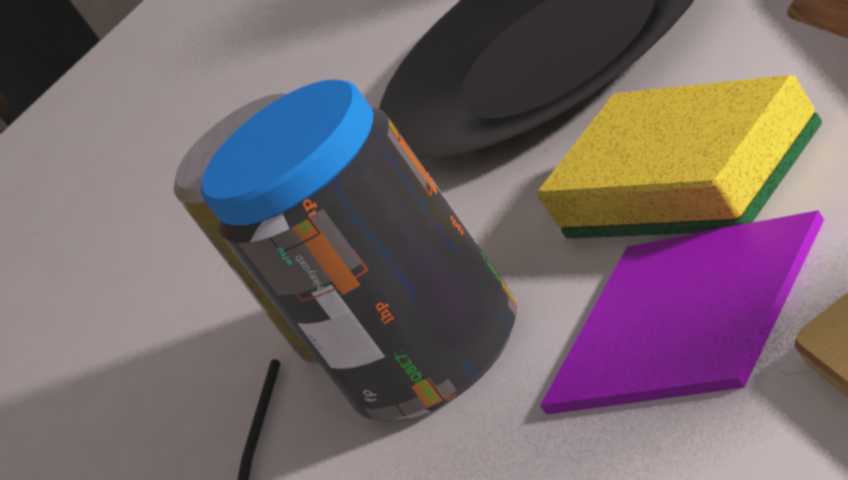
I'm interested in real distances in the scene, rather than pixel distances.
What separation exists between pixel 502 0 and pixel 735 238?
1.162ft

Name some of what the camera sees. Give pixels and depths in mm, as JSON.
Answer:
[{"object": "tile", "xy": [684, 315], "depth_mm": 998}]

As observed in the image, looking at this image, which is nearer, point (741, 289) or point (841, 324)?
point (841, 324)

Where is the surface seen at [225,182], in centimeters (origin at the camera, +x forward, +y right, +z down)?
(103.1, -8.3, -2.4)

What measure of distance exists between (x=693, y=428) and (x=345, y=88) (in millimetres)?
215

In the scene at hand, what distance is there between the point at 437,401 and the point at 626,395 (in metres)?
0.106

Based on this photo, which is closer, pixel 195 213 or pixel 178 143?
pixel 195 213

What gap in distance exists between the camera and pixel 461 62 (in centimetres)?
131.6

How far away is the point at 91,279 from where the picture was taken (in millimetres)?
1387

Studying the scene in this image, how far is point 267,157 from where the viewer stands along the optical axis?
1.026m

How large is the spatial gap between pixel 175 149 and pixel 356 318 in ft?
1.520

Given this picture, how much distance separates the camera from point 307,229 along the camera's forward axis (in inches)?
39.74

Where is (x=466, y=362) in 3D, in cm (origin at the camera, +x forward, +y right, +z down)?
(104.9, 1.8, 5.2)

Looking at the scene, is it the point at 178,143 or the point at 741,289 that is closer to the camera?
the point at 741,289

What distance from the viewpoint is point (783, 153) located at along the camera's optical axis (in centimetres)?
104.8

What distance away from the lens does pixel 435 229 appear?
103.8 cm

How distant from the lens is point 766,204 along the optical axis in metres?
1.040

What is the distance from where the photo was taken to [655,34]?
3.913 ft
